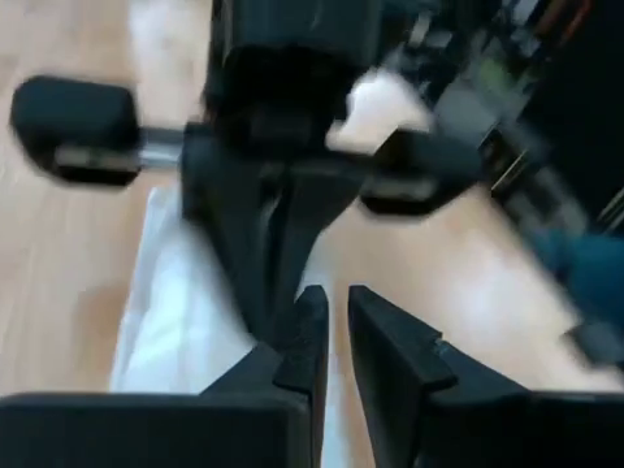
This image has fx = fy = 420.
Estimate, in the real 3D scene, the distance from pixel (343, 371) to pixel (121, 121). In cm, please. Looks like 15.6 centimeters.
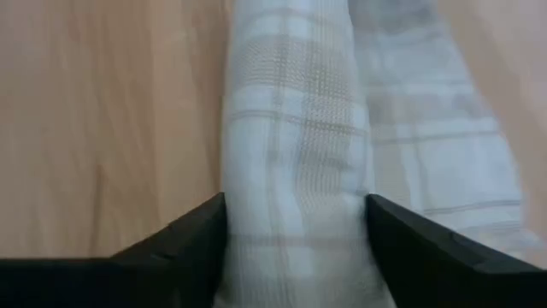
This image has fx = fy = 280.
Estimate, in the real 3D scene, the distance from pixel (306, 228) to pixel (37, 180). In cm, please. Looks like 11.7 centimeters.
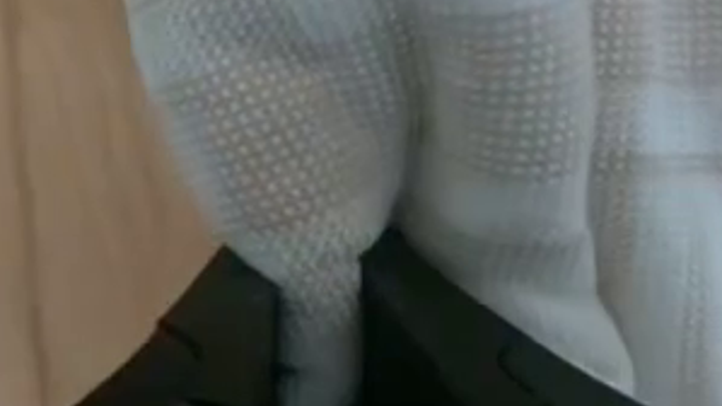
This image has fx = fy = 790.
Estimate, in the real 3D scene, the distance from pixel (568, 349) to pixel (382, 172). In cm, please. Looks like 3.0 centimeters.
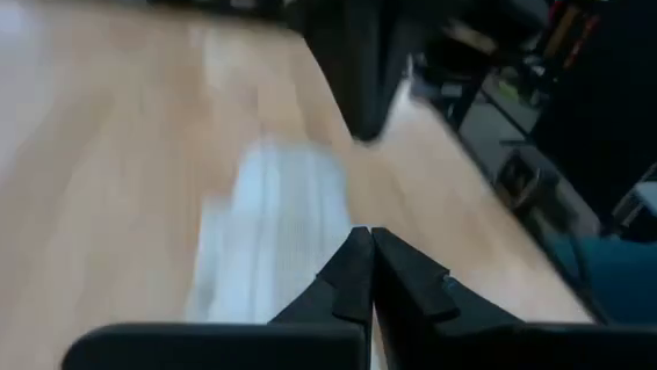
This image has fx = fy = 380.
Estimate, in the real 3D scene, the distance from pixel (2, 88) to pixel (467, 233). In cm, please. Looks like 42.5 centimeters.
